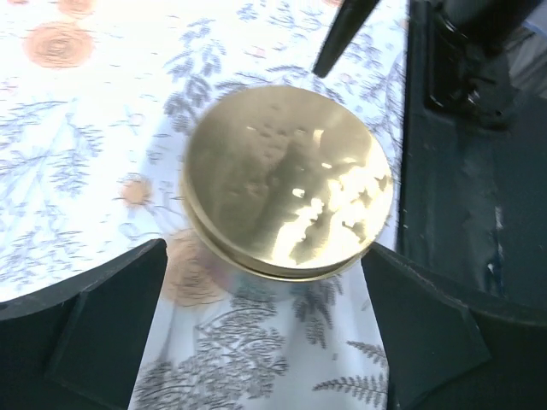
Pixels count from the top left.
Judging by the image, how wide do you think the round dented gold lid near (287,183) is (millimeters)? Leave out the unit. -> 79
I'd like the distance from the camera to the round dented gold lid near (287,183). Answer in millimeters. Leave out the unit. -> 126
